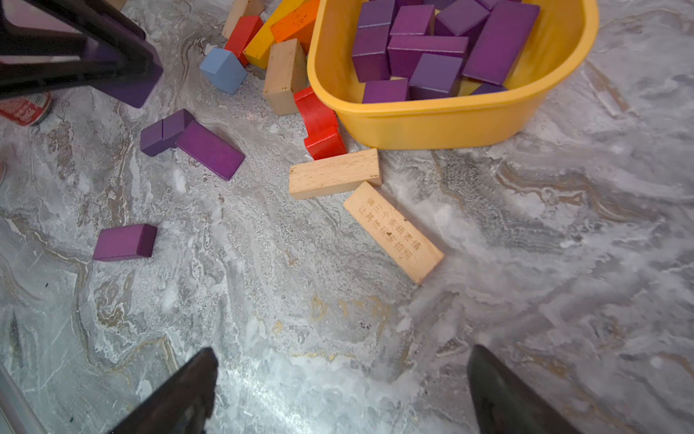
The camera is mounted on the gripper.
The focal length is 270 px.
Input: Which one is less deep in the scene, the spot at pixel (621, 209) or the spot at pixel (298, 16)?
Output: spot at pixel (621, 209)
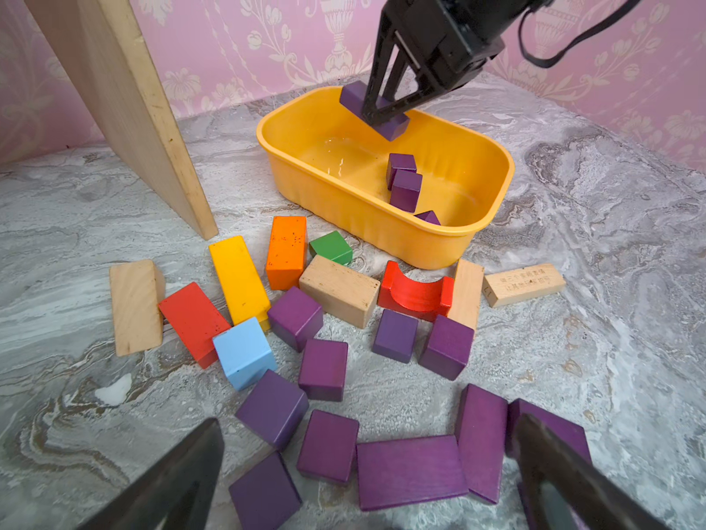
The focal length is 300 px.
Input: Which one is less deep in the scene, the spot at pixel (496, 241) or the spot at pixel (365, 118)?
Output: spot at pixel (365, 118)
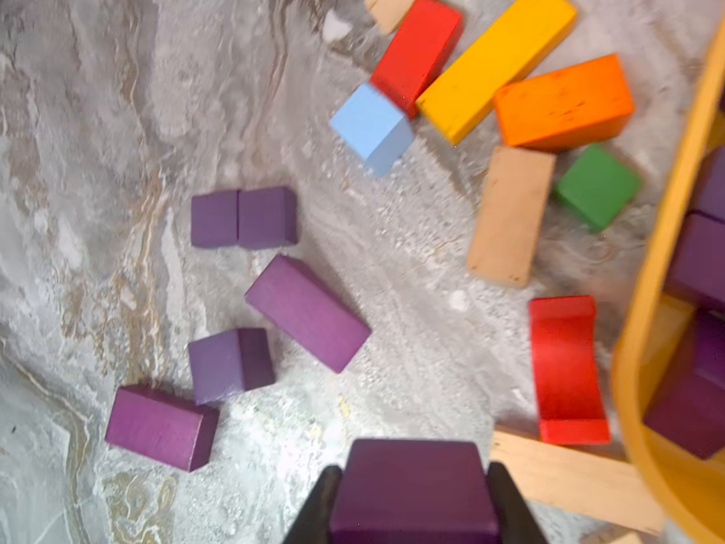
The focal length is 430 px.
Input: Which one is less deep in the scene, the spot at pixel (326, 247) or the spot at pixel (521, 464)?
Output: spot at pixel (521, 464)
